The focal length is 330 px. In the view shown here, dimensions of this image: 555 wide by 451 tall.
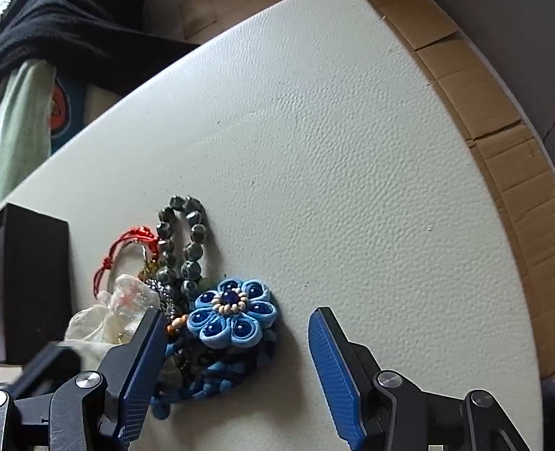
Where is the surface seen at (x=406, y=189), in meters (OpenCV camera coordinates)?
(0.056, -0.016, 0.135)

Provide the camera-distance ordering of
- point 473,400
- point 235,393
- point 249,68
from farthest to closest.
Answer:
point 249,68 > point 235,393 > point 473,400

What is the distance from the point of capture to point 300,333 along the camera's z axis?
14.0 centimetres

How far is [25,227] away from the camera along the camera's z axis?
0.185 meters

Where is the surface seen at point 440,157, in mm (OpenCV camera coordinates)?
(72, -30, 131)

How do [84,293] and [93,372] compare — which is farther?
[84,293]

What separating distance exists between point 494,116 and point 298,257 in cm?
60.5

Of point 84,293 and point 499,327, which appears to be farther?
point 84,293

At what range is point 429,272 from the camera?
4.88 inches

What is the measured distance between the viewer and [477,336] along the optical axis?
10.9 centimetres

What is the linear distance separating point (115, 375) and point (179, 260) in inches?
3.94

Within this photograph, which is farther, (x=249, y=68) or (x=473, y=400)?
(x=249, y=68)

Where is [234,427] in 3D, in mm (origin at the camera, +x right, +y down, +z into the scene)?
(-18, 99, 139)

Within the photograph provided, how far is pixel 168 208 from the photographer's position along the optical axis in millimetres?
179

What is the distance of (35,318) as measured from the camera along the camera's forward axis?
171mm

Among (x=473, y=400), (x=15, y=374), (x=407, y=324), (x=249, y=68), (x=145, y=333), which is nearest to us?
(x=473, y=400)

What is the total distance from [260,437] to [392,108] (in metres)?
0.167

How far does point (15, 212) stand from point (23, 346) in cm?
9.5

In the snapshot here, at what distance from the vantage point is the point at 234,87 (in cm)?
18.8

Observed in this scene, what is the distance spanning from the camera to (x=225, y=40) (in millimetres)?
202

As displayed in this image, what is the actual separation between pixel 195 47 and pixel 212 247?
78.9 centimetres

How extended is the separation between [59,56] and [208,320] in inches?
25.63

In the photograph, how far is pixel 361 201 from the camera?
143 millimetres
